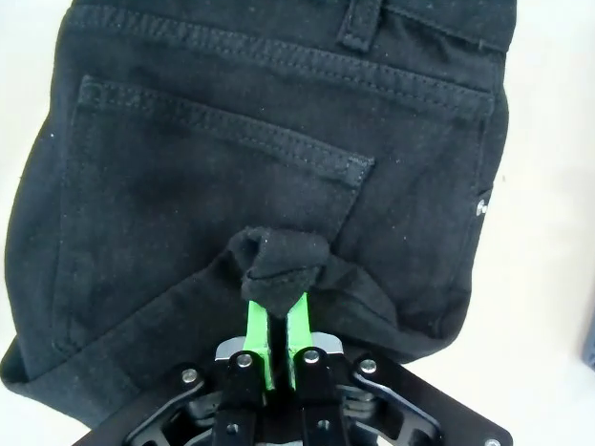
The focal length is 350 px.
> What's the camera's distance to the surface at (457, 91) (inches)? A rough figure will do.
6 inches
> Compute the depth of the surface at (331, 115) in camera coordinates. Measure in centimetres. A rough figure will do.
14 centimetres
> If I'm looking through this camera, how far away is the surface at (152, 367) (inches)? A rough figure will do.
5 inches
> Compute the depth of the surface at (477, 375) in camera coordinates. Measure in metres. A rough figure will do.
0.18 metres
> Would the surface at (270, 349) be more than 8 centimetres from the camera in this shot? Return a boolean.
true
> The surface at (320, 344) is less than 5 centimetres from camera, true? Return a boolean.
false
